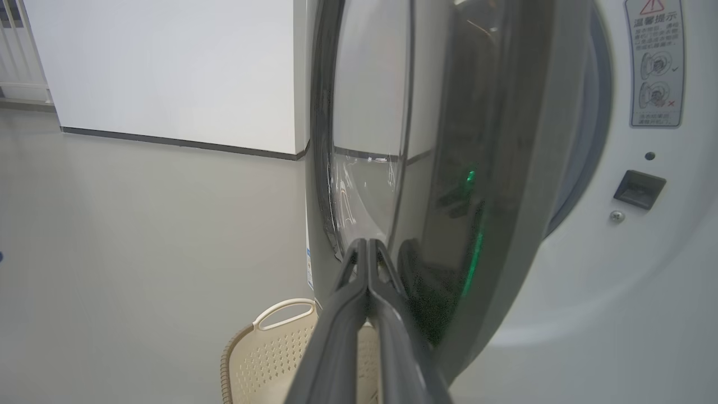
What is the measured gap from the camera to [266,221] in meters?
0.922

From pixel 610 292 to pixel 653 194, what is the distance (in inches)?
2.60

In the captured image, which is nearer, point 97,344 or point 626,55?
point 626,55

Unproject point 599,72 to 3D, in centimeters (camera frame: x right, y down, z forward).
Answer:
(14.5, -7.7, 15.8)

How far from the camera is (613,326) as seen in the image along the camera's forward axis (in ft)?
0.531

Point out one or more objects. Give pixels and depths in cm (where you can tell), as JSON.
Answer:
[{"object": "white wall", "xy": [168, 67]}, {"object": "latch socket", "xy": [638, 189], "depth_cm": 15.2}, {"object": "white washing machine", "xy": [617, 280], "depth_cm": 16.5}]

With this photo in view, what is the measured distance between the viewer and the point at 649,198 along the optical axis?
0.148 metres

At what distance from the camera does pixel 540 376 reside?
0.204 meters

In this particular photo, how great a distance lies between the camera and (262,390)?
17.35 inches

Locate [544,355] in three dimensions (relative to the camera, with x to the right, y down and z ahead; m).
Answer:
(0.139, 0.116, 0.199)

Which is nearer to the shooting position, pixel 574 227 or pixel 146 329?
pixel 574 227

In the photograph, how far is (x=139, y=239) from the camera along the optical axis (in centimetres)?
77.1

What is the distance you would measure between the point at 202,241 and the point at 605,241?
0.874 m

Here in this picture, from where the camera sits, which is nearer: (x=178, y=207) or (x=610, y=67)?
(x=610, y=67)

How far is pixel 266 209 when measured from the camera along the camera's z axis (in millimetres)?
997

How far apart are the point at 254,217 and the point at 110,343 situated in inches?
20.27

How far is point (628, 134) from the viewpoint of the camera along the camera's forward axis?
152mm

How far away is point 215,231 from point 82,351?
425 mm
